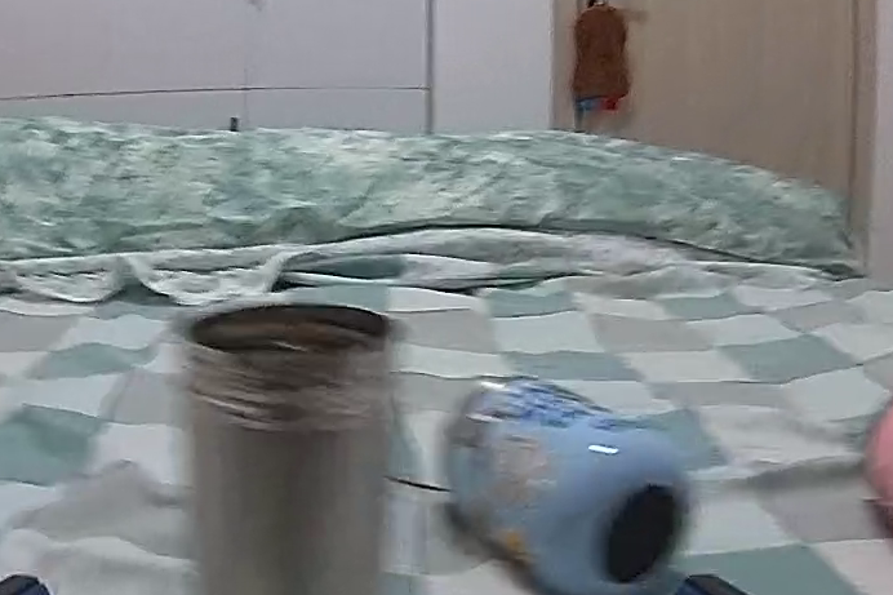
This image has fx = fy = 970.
Input: The blue cup @ <569, 493> stays put while the steel cup @ <288, 545> is moved to it. Is that move closer to the camera or farther from the camera?
Output: Farther
Input: In terms of the image's left and right, which way does the steel cup @ <288, 545> go to reach the blue cup @ <569, 493>?
Output: Right
Input: Is the blue cup @ <569, 493> narrow enough for a 5 cm grip? Answer yes or no.
Output: No
